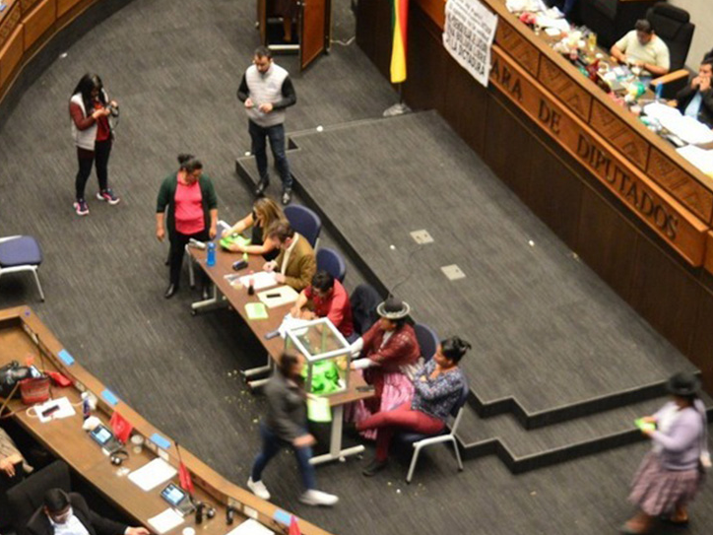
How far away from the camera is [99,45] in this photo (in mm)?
16755

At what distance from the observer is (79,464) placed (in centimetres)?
1065

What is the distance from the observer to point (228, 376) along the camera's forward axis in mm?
12409

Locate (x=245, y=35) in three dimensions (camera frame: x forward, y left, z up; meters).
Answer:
(16.89, 1.04, 2.16)

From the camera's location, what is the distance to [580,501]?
37.7ft

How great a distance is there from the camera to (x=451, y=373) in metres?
11.1

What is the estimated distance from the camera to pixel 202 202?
12.9m

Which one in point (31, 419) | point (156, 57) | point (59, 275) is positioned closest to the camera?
point (31, 419)

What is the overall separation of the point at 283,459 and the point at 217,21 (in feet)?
21.7

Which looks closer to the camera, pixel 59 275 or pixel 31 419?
pixel 31 419

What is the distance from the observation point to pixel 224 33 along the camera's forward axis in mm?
16952

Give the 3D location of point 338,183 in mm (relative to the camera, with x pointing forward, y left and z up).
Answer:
(14154, 143, 655)

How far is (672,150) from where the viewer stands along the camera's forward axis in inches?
483

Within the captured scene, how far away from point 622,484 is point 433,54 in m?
4.91

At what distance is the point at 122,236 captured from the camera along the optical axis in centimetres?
1387

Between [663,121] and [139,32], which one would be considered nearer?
[663,121]

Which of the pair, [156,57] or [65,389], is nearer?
[65,389]

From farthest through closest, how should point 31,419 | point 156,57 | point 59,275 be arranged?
point 156,57 > point 59,275 > point 31,419

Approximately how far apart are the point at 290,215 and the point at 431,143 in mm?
2155

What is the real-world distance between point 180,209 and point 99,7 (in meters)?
4.94

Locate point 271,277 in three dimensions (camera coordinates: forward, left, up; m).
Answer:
(12.45, 0.59, -0.07)

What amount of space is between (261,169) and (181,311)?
1.63 m

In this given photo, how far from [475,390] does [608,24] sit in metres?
5.22
